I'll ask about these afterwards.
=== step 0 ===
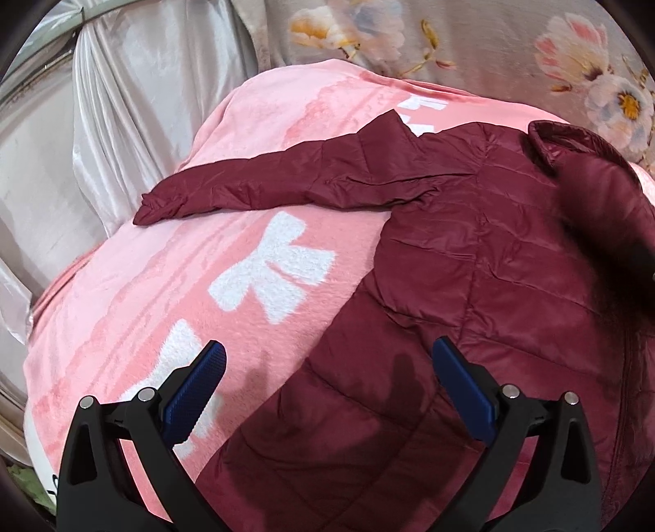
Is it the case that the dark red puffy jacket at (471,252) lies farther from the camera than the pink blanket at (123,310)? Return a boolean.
false
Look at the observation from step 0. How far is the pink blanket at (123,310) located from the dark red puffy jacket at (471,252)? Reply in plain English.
The straight-line distance between the pink blanket at (123,310) and the dark red puffy jacket at (471,252) is 34.8 centimeters.
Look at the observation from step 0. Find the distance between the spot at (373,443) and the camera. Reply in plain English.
The depth of the spot at (373,443) is 10.1 centimeters.
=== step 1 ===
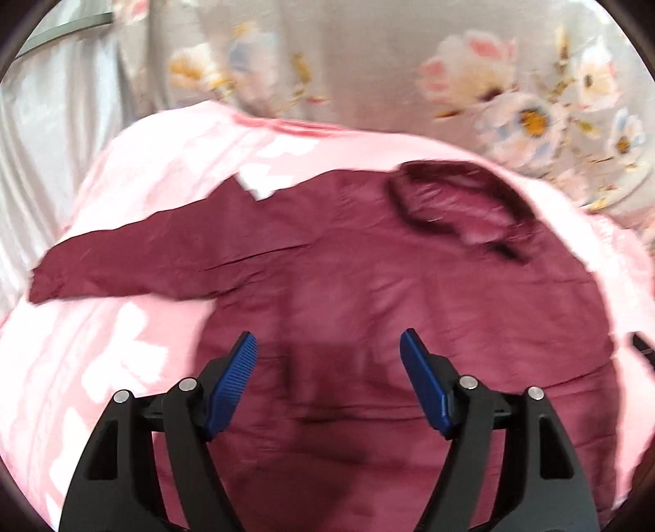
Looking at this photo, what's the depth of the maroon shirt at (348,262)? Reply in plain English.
In this image, the depth of the maroon shirt at (348,262) is roughly 25.2 centimeters.
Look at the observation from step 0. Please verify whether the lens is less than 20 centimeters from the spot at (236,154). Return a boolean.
false
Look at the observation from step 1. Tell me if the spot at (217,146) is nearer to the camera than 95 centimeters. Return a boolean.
true
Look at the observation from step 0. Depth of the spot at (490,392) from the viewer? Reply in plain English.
The camera sees the spot at (490,392) at a depth of 6.3 centimeters.
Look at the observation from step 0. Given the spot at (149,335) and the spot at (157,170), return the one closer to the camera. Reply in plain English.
Of the spot at (149,335) and the spot at (157,170), nearest the camera position is the spot at (149,335).
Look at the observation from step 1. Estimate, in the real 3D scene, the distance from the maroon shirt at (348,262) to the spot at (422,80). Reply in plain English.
As the crow flies, the maroon shirt at (348,262) to the spot at (422,80) is 36.4 centimeters.
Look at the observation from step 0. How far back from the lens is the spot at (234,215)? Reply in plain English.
In camera coordinates, the spot at (234,215) has a depth of 27.7 centimeters.
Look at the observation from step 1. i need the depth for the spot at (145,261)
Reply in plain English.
The range from the camera to the spot at (145,261) is 23.9 centimeters.
